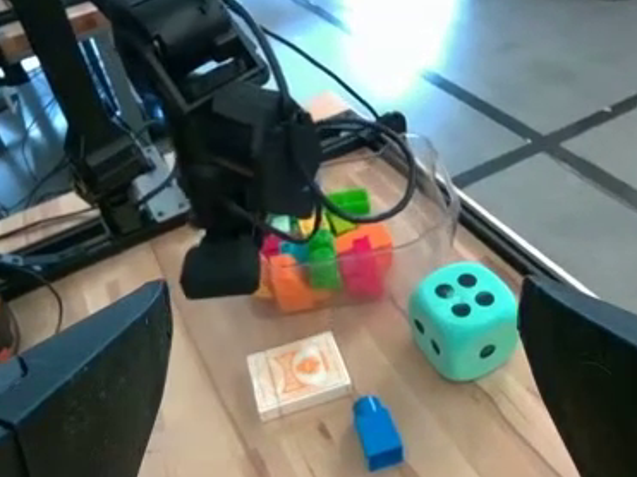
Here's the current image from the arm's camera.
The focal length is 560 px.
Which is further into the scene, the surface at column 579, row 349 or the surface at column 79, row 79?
The surface at column 79, row 79.

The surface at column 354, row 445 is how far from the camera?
~51.4 cm.

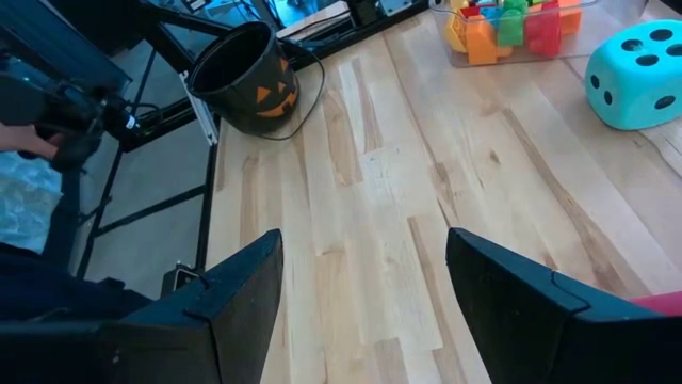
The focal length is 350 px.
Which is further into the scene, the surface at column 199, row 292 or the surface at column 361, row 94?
The surface at column 361, row 94.

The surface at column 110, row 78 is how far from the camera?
~326.3 cm.

